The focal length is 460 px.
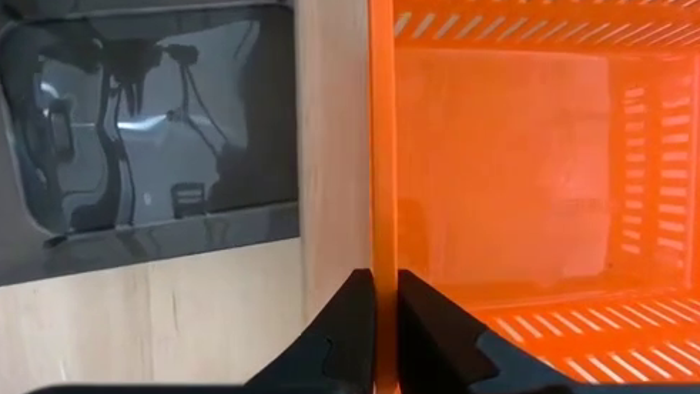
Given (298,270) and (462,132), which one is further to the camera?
(298,270)

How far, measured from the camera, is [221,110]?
0.922 ft

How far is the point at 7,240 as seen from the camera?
260 millimetres

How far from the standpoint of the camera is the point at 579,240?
227 millimetres

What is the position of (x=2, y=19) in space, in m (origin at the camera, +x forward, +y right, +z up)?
(0.252, -0.192, 0.098)

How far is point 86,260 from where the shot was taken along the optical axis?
27.0cm

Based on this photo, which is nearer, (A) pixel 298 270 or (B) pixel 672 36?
(B) pixel 672 36

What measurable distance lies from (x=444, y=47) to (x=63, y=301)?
255 millimetres

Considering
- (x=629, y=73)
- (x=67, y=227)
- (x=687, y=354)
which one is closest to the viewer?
(x=687, y=354)

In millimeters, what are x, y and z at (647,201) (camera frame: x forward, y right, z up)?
(232, 149, -3)

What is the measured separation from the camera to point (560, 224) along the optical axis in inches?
8.80

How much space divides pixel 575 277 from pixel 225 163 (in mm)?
205

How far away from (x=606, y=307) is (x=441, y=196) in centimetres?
10.0

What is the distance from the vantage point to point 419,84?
0.659 feet

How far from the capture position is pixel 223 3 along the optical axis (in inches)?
10.90

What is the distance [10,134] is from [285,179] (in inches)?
6.19

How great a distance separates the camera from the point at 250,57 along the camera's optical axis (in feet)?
0.93

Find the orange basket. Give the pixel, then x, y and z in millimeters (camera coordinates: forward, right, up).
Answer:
(560, 162), at (221, 100, 17)
